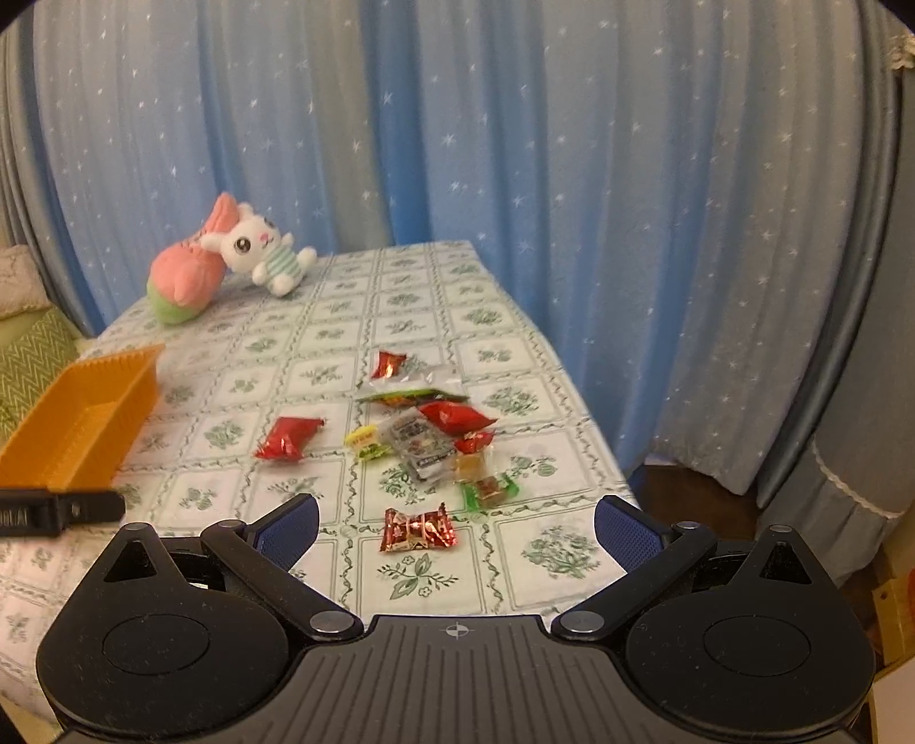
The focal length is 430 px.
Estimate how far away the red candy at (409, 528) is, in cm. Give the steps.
Physical size ≈ 5.0 cm
Edges: (383, 530), (452, 525)
Size in pixels = sqrt((452 - 383)^2 + (530 - 525)^2) = 69 px
Depth = focal length * physical size / size in pixels = 430 * 5.0 / 69 = 31.2 cm
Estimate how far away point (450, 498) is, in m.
0.332
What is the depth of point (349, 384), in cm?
46.5
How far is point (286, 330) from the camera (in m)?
0.574
